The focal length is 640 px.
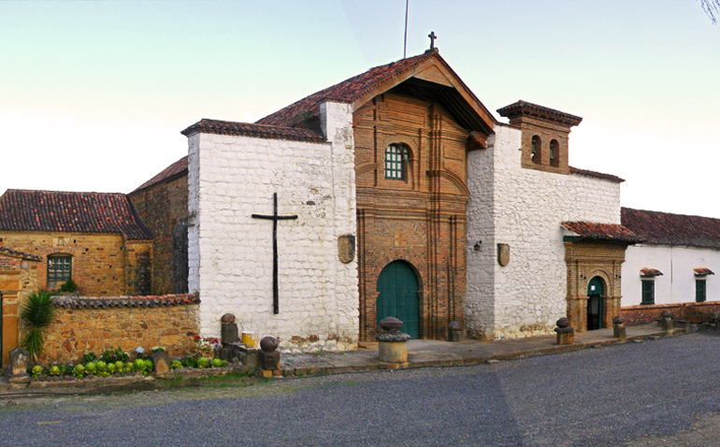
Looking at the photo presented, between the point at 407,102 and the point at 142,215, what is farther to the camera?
the point at 142,215

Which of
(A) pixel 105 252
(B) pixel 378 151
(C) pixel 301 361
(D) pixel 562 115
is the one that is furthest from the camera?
(A) pixel 105 252

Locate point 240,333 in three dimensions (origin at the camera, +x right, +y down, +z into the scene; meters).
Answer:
(-2.40, 2.21, 12.94)

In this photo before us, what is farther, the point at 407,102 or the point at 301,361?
the point at 407,102

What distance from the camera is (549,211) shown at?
18219mm

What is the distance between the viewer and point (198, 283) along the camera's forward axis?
12547mm

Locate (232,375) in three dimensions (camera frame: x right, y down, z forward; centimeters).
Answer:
(-224, 267, 1129)

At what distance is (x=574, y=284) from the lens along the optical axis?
18.5 metres

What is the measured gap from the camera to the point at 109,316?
1136cm

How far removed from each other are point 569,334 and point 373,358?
5822mm

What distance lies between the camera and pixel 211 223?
12.8 m

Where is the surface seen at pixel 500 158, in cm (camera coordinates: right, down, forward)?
(374, -172, 1708)

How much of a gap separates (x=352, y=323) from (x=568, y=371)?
4635mm

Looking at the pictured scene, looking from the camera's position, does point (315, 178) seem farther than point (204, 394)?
Yes

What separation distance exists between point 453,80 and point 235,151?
20.0 ft

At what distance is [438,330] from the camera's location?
16688 mm

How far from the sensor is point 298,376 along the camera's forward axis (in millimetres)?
11594

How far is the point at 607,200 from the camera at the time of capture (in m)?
20.0

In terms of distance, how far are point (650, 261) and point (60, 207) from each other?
21.0 meters

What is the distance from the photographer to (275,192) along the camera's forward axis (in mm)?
13484

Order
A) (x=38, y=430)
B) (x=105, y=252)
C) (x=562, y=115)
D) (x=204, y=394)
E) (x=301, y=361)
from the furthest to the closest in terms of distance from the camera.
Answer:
(x=105, y=252), (x=562, y=115), (x=301, y=361), (x=204, y=394), (x=38, y=430)

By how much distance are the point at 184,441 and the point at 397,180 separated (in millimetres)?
10096

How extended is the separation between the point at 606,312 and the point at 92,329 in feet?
48.6
